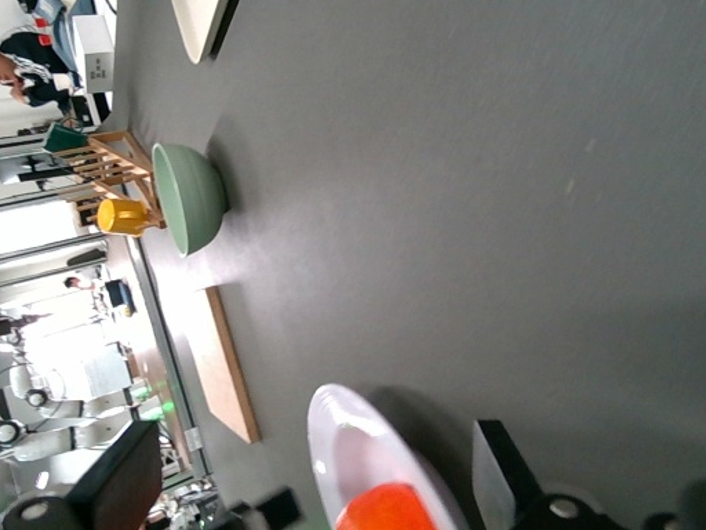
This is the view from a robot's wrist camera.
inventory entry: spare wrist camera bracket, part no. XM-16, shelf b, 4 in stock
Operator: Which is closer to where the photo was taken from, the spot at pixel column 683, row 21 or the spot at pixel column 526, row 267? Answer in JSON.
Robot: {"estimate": "spot at pixel column 683, row 21"}
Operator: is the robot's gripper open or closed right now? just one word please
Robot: open
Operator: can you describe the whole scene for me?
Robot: it's a sideways view of a grey tabletop with some kitchen-type items on it, including a green bowl, a wooden rack and a wooden block or board. parts of the gripper show along the bottom edge. in the background there's a bright room with people and some white robot arms.
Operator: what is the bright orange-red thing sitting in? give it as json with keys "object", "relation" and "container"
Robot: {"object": "orange-red thing", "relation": "in", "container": "white dish"}
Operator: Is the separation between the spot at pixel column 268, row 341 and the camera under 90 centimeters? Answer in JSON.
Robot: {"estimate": true}
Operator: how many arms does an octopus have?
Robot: an octopus has eight arms.
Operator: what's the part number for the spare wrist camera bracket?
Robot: the part number is XM-16.
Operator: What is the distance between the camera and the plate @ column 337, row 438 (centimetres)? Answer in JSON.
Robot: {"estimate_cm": 40.7}
